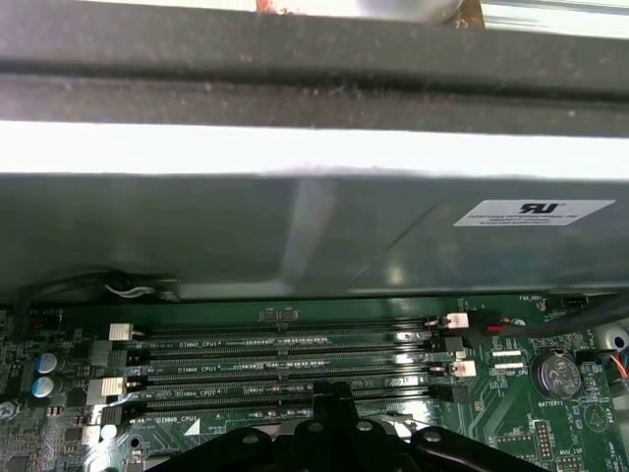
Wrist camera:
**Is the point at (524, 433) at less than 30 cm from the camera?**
Yes.

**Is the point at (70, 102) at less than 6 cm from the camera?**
Yes.

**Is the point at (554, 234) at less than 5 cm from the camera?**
No.

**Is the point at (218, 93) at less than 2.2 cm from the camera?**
No.

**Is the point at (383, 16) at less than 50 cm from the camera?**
Yes.

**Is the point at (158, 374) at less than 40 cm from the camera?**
Yes.

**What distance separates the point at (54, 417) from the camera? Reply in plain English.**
Relative to the camera, the point at (54, 417) sits at a depth of 15.6 cm.

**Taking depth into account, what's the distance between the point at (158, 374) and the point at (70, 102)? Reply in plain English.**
The actual distance between the point at (158, 374) and the point at (70, 102) is close to 15.2 cm.

